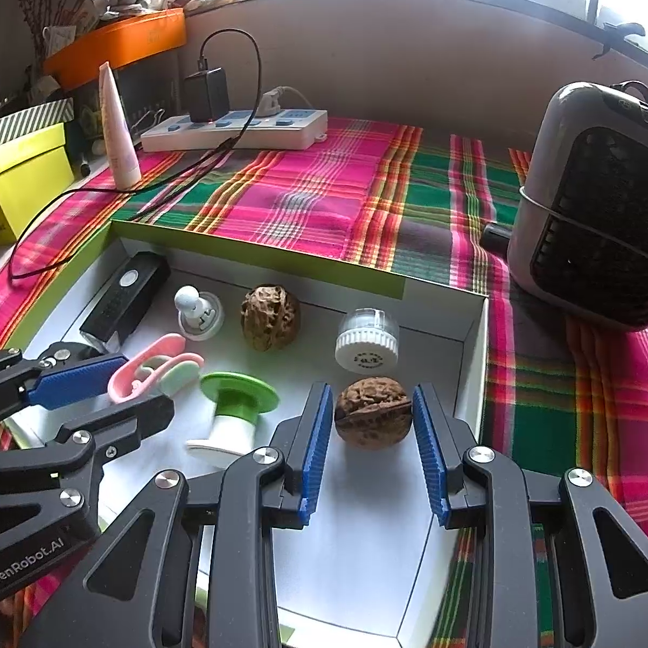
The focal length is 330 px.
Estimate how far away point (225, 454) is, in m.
0.100
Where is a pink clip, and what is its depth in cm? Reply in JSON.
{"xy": [124, 386], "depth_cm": 12.0}
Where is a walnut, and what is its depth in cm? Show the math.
Position in the image: (268, 311)
Opposite edges: (270, 285), (270, 347)
Apparent span = 347 - 285 = 62 px
True span ≈ 2.8 cm
Distance = focal length * true span / apparent span = 330 * 2.8 / 62 = 14.9 cm
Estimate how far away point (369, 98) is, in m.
0.424
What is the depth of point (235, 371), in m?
0.146
